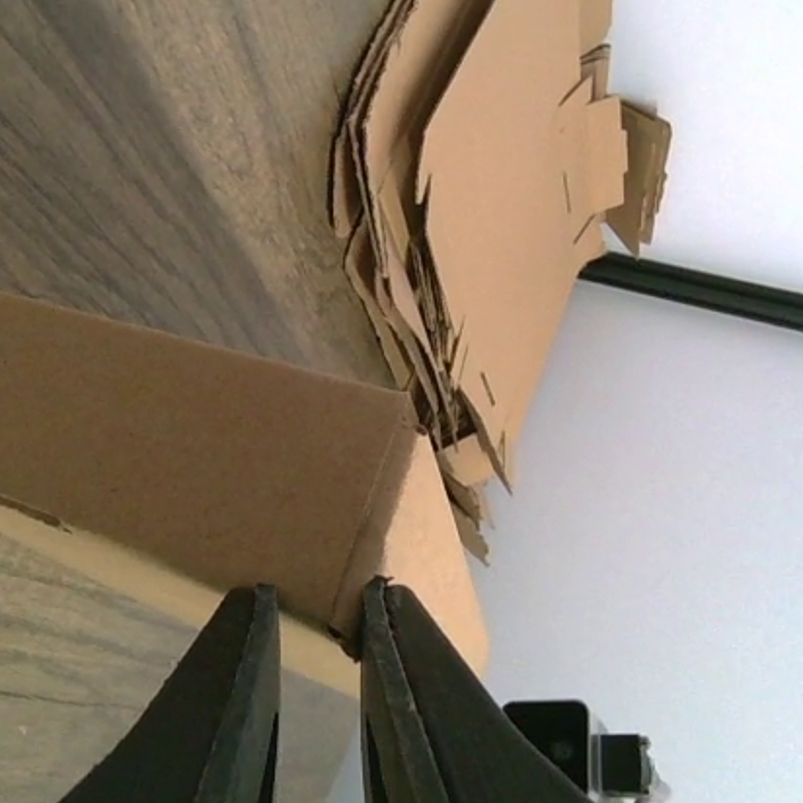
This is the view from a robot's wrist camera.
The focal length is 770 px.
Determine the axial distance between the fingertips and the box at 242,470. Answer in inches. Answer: 0.5
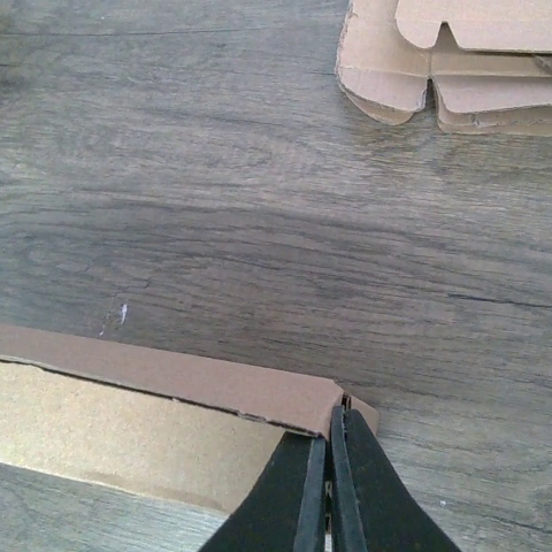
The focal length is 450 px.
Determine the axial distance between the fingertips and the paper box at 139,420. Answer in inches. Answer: 0.4
